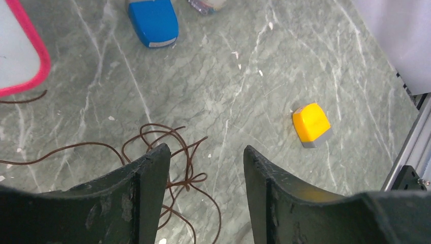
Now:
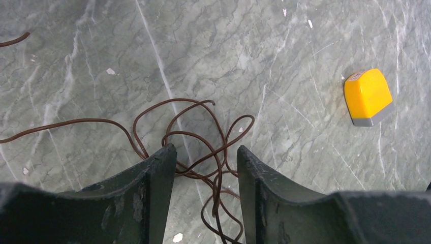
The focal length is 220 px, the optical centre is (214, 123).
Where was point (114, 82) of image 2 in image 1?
[113, 126]
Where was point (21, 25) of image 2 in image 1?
[52, 91]
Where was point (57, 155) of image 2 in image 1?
[72, 180]
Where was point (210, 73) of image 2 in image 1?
[184, 115]
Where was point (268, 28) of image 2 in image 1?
[227, 78]
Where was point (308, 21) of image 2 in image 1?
[258, 71]
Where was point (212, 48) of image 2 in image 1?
[184, 96]
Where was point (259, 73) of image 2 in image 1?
[222, 112]
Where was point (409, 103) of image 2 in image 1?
[351, 127]
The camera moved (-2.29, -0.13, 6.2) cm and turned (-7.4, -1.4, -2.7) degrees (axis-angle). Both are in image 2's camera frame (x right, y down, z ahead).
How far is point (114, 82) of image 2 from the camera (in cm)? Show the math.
Same point in image 1: (113, 126)
Lens distortion: small
With the camera's turn undone = (113, 126) rotated by (7.4, 1.4, 2.7) degrees = (119, 93)
Parallax in y = 93 - 82 = 11 px
Pixels from centre = 93 - 123 = -30 px
Depth = (focal length · move down - pixels from centre · move ahead) / parallax = (220 · (-0.13) - (-30) · 6.2) / 11 = (-28.6 - (-186)) / 11 = 157.4 / 11 = 14.3 cm
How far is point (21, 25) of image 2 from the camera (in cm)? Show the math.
Same point in image 1: (52, 91)
Lens distortion: small
With the camera's turn undone = (52, 91) rotated by (7.4, 1.4, 2.7) degrees = (58, 54)
Parallax in x = 58 - 21 = 37 px
Pixels from centre = 58 - 214 = -156 px
Depth = (focal length · move right - pixels from centre · move ahead) / parallax = (220 · (-2.29) - (-156) · 6.2) / 37 = (-503.8 - (-967.2)) / 37 = 463.4 / 37 = 12.5 cm
